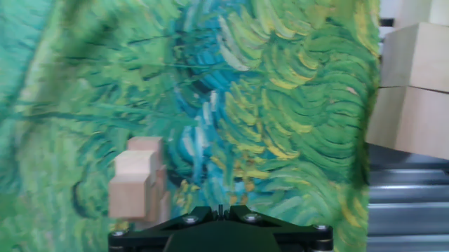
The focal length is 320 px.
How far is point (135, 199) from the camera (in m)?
0.263
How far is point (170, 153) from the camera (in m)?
0.347
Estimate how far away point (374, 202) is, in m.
0.366
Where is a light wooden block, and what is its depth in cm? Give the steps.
Location: (130, 187)
Edges: (129, 174), (129, 218)
Apparent span = 218 - 174 = 44 px
Physical span ≈ 3.6 cm
Depth = focal length * physical span / apparent span = 320 * 3.6 / 44 = 26.2 cm
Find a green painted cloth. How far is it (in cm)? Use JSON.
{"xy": [239, 77], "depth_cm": 34.3}
